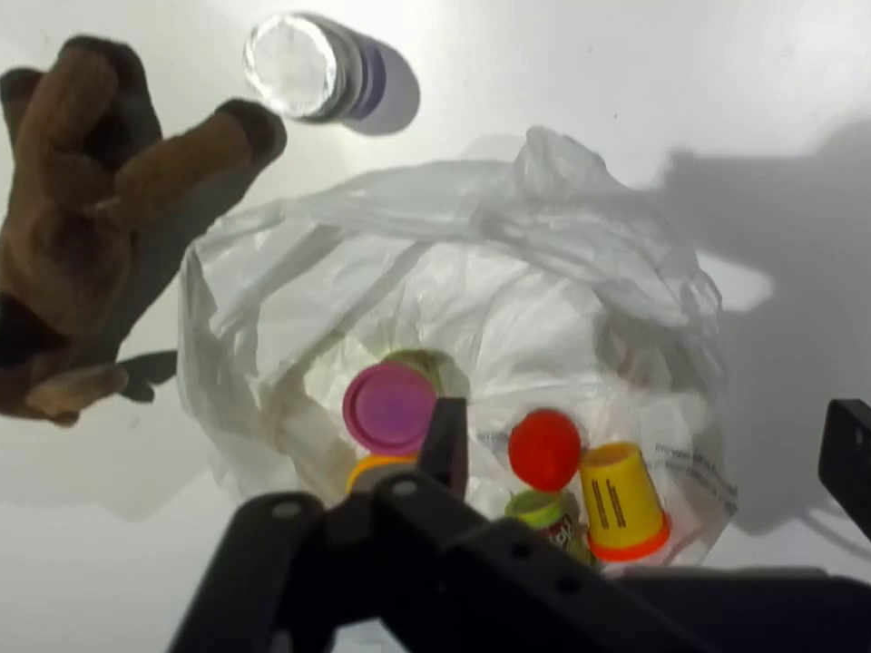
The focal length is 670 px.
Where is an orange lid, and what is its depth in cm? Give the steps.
Position in the image: (620, 500)
Edge pixels: (612, 442), (635, 561)
Span in the image = √((635 − 612)² + (561 − 442)²) = 121 px
Real span ≈ 6.9 cm
Distance from the camera = focal length × real span / span in the image = 670 × 6.9 / 121 = 38.2 cm
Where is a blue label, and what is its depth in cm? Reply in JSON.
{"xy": [306, 70], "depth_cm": 27.3}
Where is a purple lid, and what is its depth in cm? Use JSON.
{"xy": [390, 407], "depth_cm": 35.6}
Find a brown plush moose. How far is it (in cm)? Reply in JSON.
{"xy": [65, 254], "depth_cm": 29.7}
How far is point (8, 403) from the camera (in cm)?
35.2
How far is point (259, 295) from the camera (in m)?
0.345
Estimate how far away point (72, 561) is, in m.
0.457
